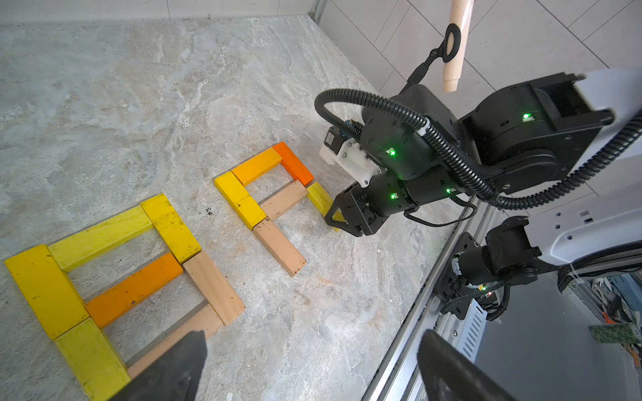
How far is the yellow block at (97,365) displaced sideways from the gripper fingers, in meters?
From here, 0.202 m to the left.
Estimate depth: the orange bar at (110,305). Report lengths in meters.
Looks like 0.231 m.
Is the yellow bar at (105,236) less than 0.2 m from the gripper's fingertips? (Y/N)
N
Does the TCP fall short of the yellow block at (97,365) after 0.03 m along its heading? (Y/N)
Y
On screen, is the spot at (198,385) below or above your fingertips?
The spot at (198,385) appears below the fingertips in the picture.
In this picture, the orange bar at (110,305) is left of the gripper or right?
The answer is left.
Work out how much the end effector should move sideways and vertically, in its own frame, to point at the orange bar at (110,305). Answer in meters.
It's 0.207 m to the left and 0.098 m down in the gripper's frame.
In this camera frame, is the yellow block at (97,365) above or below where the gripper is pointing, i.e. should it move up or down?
Camera frame says down.
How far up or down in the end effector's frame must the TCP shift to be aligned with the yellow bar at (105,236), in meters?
The up/down move of the end effector in its own frame that lines it up with the yellow bar at (105,236) is 0.051 m down.
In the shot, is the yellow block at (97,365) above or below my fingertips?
In the shot, the yellow block at (97,365) is below the fingertips.
